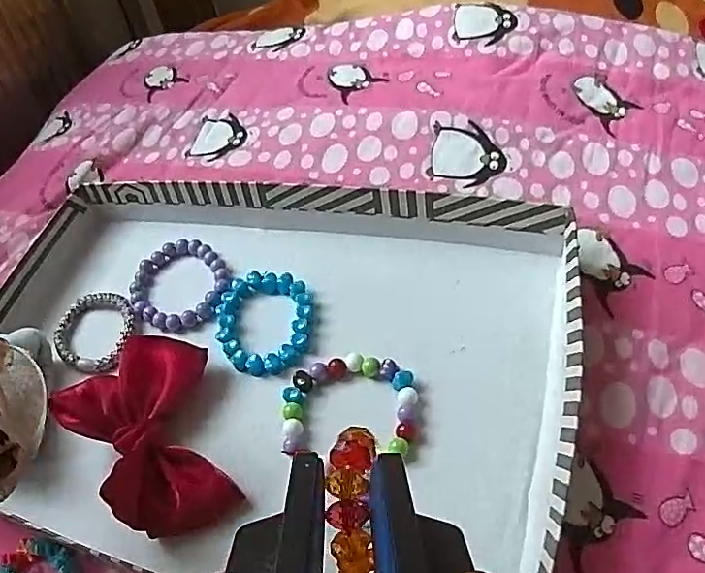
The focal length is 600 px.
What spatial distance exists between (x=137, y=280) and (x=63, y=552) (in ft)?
0.569

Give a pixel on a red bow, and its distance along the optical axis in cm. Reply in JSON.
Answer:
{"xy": [154, 429], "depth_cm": 27.0}

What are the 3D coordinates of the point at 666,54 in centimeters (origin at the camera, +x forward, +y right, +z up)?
(38.7, 23.9, 17.9)

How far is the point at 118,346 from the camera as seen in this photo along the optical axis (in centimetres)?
32.7

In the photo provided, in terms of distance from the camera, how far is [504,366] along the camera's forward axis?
287 millimetres

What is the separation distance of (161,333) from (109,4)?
2.000 ft

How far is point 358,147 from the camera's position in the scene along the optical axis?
0.409 m

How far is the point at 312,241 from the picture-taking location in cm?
36.2

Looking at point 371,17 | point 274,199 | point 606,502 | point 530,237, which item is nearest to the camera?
point 606,502

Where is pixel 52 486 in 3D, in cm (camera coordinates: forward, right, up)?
(27.2, -15.6, -10.3)

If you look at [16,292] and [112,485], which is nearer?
[112,485]

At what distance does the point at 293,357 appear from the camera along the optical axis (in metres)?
0.302

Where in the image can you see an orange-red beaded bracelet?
[353,525]

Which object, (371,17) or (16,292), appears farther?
(371,17)

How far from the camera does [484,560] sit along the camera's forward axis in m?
0.224

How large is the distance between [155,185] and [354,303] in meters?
0.159

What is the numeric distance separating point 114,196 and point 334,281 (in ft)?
0.575

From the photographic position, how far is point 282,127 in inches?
17.31

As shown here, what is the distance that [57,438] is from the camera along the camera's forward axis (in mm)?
291
